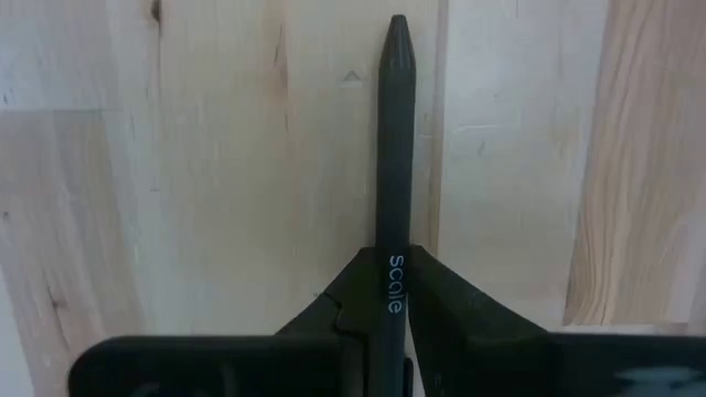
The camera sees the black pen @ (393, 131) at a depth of 96mm.
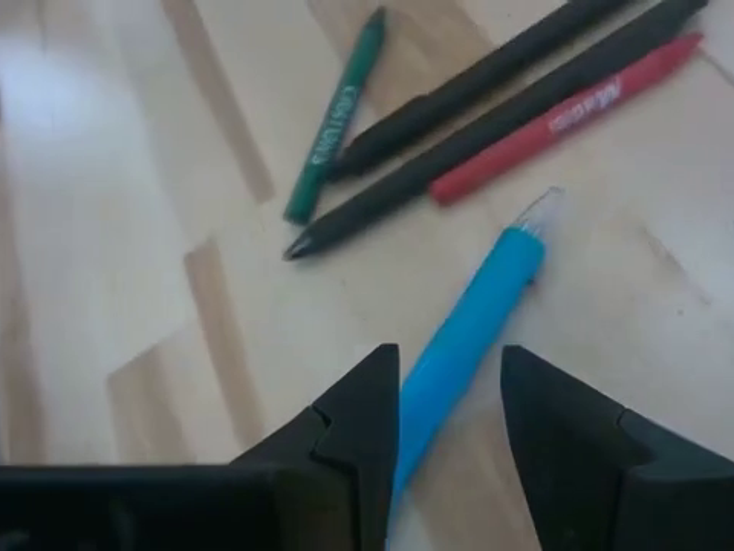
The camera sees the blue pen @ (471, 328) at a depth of 127mm.
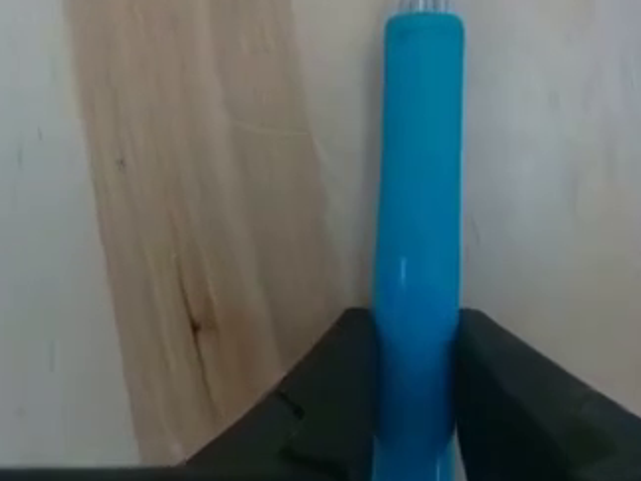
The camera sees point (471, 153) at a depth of 102mm.
